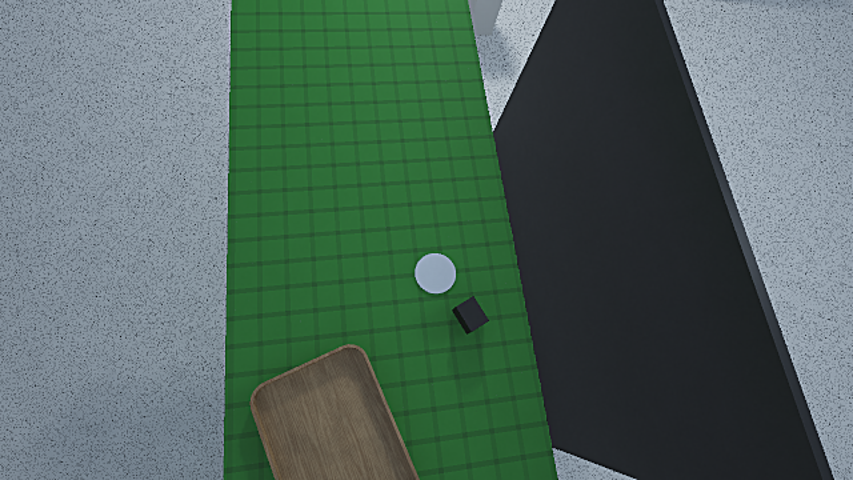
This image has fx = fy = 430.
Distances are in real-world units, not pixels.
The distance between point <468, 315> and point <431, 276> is 13 cm.
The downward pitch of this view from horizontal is 71°.
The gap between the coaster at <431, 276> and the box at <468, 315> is 4 cm.
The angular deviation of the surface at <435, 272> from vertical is 90°.
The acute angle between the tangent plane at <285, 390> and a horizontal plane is 0°.
